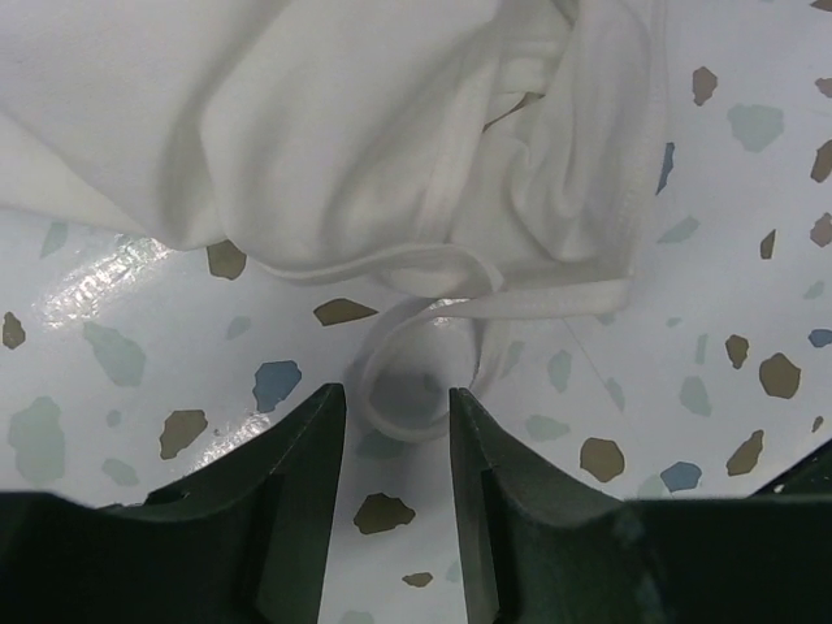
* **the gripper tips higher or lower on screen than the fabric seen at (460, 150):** Lower.
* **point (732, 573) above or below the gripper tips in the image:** Below.
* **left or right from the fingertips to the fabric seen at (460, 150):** Right.
